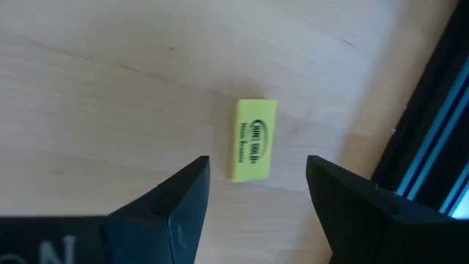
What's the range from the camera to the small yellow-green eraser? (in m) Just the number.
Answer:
0.129
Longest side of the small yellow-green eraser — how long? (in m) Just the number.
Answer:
0.047
